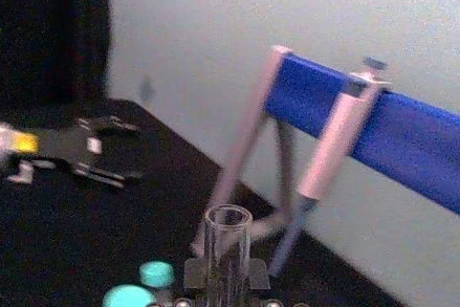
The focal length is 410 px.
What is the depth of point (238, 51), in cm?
67.8
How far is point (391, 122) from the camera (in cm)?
35.3
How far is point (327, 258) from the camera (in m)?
0.56
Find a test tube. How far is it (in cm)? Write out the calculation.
Pixel: (231, 292)
Endpoints: (206, 279), (247, 279)
Size in pixels = 247 - 206 = 41 px
Actual size ≈ 1.4 cm
Depth = focal length * actual size / size in pixels = 410 * 1.4 / 41 = 14.0 cm
